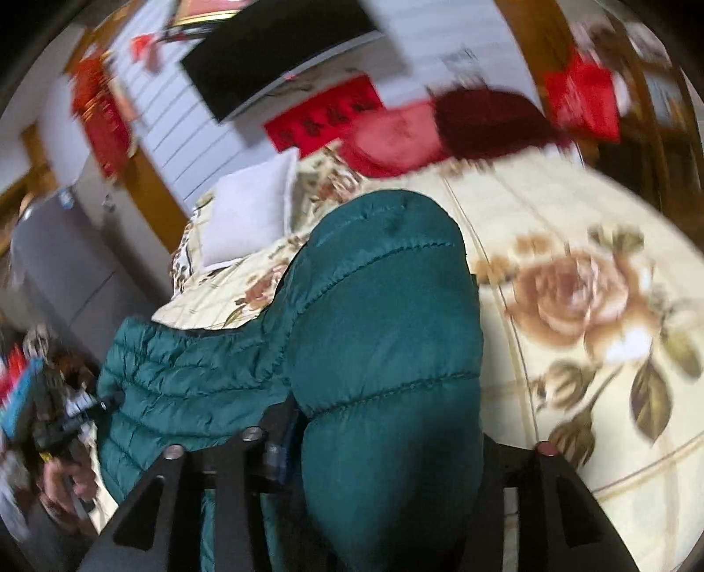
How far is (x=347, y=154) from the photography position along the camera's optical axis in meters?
0.906

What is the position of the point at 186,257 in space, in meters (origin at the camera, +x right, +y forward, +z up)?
(-0.746, 1.030, 0.249)

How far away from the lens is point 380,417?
0.228ft

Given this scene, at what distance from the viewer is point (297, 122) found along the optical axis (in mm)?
905

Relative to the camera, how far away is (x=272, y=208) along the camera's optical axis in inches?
31.48

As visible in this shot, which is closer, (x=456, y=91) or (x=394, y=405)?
(x=394, y=405)

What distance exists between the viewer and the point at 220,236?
2.773ft

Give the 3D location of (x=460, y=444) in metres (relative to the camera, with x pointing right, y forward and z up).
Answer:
(0.029, 0.064, -0.036)

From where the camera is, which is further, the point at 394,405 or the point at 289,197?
the point at 289,197

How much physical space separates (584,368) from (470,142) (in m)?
0.828

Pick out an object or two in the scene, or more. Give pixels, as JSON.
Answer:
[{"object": "wall-mounted television", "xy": [282, 49]}]

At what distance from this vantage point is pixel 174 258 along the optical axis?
1.059 m

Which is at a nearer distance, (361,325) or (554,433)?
(361,325)

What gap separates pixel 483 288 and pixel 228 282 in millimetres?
667

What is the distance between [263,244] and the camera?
2.637 ft

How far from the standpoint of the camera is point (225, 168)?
106.0cm

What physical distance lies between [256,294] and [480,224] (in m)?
0.440

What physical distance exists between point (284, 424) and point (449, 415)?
0.053m
